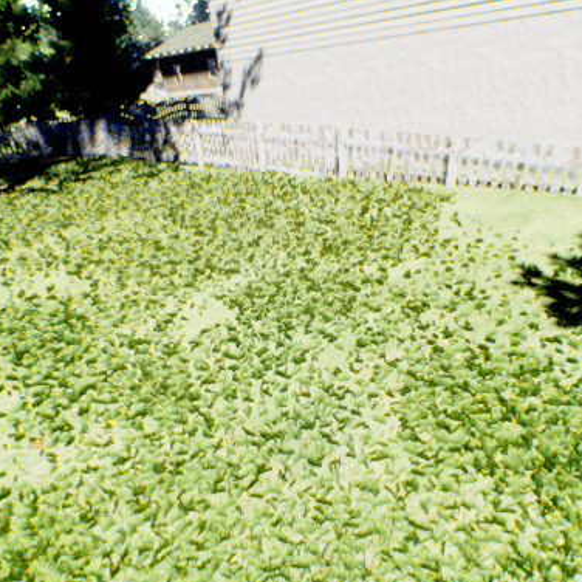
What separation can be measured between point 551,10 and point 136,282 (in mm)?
8709

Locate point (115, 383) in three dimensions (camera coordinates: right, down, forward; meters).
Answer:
(-1.70, 0.90, 4.70)

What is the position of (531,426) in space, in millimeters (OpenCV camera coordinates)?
(1845, 1051, 3745)

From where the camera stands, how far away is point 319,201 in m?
9.59

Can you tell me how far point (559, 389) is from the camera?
13.6 feet

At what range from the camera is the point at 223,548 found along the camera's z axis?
2999 millimetres

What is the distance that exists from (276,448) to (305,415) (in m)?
0.42

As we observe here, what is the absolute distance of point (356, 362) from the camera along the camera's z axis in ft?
15.3

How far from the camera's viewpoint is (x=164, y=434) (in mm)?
4025

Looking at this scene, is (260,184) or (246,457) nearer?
(246,457)

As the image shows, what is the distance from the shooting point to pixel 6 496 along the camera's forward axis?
3.51 metres

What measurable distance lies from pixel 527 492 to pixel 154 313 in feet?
14.0

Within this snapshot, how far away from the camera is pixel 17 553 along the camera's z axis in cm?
302

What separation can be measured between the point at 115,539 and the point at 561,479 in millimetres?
3028

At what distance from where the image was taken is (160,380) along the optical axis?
468 centimetres

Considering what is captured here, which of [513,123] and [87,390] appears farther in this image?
[513,123]

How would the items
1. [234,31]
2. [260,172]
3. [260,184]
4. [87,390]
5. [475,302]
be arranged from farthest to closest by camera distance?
[234,31] > [260,172] > [260,184] > [475,302] > [87,390]

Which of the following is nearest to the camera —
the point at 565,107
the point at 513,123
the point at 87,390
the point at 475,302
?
the point at 87,390

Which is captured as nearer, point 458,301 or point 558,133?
point 458,301

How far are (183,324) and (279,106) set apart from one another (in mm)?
10065

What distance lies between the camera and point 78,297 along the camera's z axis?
6.53 m

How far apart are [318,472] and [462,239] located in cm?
480

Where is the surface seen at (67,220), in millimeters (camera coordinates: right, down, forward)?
(-4731, -1442, 10578)
